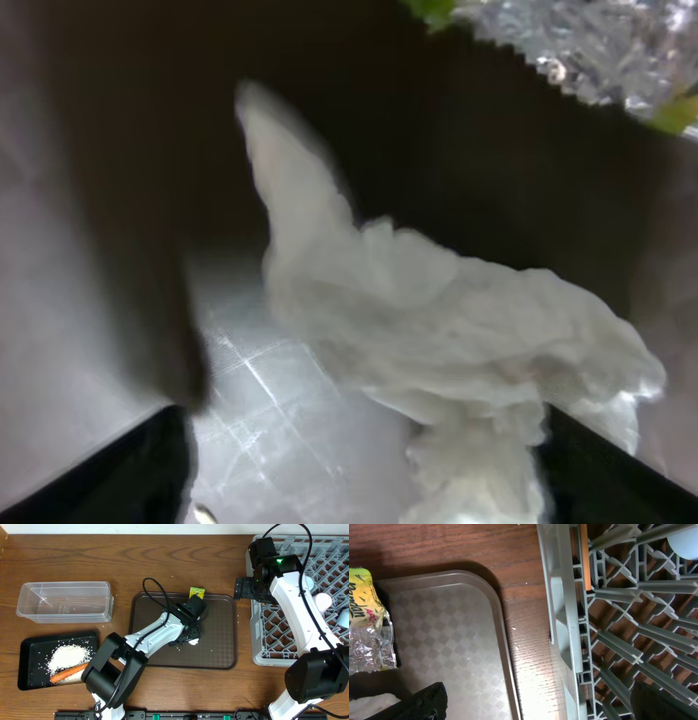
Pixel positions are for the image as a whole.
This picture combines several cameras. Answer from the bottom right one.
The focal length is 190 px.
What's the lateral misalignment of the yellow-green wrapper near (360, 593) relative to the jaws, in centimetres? 18 to the left
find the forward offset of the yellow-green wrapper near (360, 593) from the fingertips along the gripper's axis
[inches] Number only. 5
